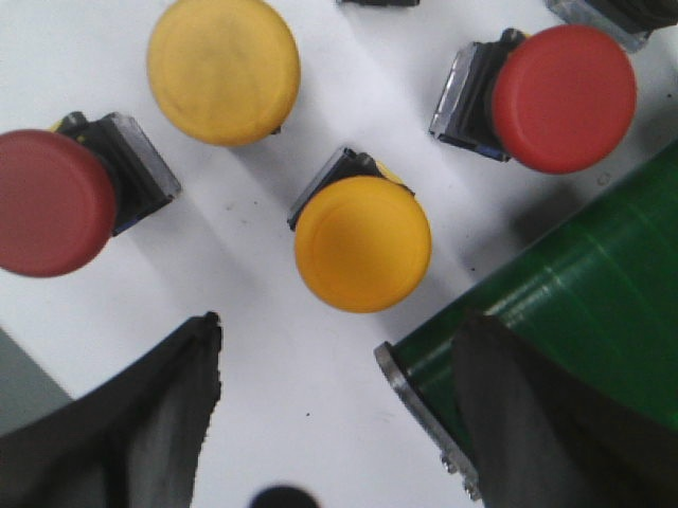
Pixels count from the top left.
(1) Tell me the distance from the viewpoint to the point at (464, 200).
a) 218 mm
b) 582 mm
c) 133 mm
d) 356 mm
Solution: a) 218 mm
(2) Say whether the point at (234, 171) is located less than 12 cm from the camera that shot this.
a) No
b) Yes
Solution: a) No
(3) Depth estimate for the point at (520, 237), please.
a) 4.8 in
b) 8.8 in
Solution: b) 8.8 in
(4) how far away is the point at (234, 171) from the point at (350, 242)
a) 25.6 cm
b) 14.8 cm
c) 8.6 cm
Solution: c) 8.6 cm
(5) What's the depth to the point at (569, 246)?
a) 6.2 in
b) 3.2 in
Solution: a) 6.2 in
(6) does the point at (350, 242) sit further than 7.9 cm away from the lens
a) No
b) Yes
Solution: b) Yes
